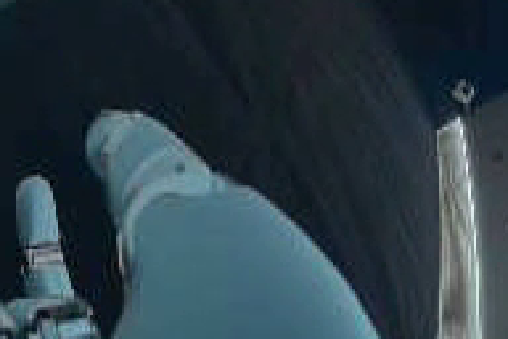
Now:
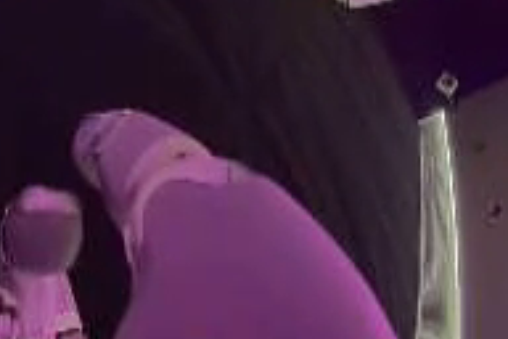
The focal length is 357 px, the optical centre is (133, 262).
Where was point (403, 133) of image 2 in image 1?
[420, 144]
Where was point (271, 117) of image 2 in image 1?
[287, 133]
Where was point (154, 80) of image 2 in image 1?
[170, 99]
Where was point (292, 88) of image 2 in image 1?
[307, 103]
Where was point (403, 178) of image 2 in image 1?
[421, 190]
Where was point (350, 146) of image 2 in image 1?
[367, 159]
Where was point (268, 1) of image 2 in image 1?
[282, 16]
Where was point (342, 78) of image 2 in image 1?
[358, 90]
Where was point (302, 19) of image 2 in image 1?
[316, 33]
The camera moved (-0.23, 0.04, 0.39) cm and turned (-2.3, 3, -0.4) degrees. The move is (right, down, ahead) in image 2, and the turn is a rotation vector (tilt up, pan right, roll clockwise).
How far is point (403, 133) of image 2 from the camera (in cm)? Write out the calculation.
Same point in image 1: (420, 144)
Lens distortion: too large to triangulate
Estimated depth ≈ 173.9 cm
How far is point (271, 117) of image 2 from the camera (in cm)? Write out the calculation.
Same point in image 1: (287, 133)
Lens distortion: too large to triangulate
Estimated depth ≈ 94.7 cm
